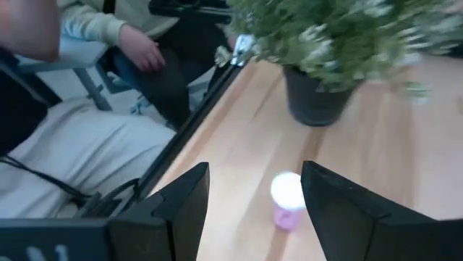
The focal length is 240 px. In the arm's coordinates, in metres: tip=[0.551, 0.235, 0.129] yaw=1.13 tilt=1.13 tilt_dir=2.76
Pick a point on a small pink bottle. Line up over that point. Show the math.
Small pink bottle: at (286, 200)
Going straight down, the gripper lands at: (265, 252)
Offset right in the image ≈ 0.017 m
Offset up in the image ≈ 0.013 m
Image right, in the arm's axes = (cos(yaw), sin(yaw)) = (cos(1.13), sin(1.13)) = (0.427, 0.904)
Image up, in the arm's axes = (-sin(yaw), cos(yaw)) = (-0.904, 0.427)
Move = offset right · image right + offset up · image up = 0.017 · (0.427, 0.904) + 0.013 · (-0.904, 0.427) = (-0.004, 0.021) m
New position = tip + move = (0.551, 0.235) + (-0.004, 0.021) = (0.547, 0.256) m
Distance to move = √((-0.004)² + 0.021²) = 0.021 m
Lined up before moving (within 0.02 m)? 0.021 ≥ 0.02, so no
